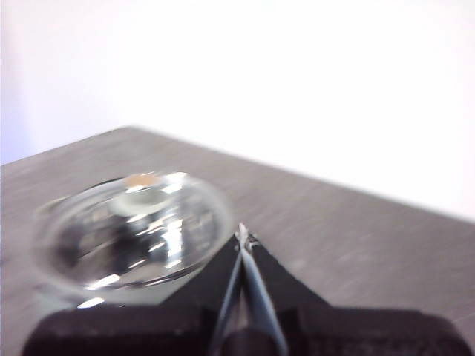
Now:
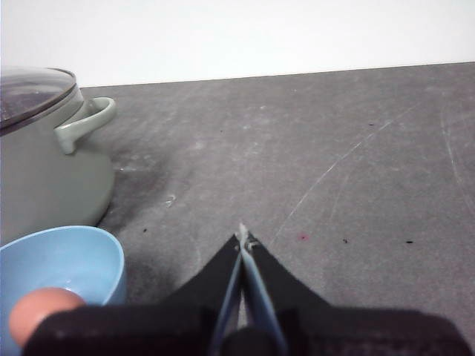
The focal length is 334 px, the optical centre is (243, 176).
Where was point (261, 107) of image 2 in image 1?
[365, 235]
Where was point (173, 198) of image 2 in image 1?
hidden
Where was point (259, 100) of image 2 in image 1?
[365, 224]
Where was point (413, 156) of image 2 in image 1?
out of view
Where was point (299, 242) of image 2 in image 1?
out of view
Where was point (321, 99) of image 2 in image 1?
[426, 246]
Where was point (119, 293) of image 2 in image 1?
out of view
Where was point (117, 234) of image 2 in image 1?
hidden
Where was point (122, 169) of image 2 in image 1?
hidden
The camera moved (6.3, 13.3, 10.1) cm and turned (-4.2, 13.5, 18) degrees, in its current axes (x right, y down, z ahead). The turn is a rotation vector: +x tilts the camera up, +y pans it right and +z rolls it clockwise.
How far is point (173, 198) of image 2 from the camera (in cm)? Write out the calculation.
Same point in image 1: hidden, so can't triangulate
Depth ≈ 38.9 cm
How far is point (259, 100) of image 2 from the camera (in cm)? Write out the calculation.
Same point in image 1: (365, 224)
Lens distortion: small
Without the rotation = (365, 224) rotated by (4.2, -13.5, -18) degrees = (287, 172)
Shift in y = 172 - 100 = 72 px
Pixels from centre = 172 - 176 = -4 px
Depth = (focal length × move down - pixels from centre × move ahead) / shift = (334 × 13.3 - (-4) × 10.1) / 72 = (4442.2 - (-40.4)) / 72 = 4482.6 / 72 = 62.3 cm
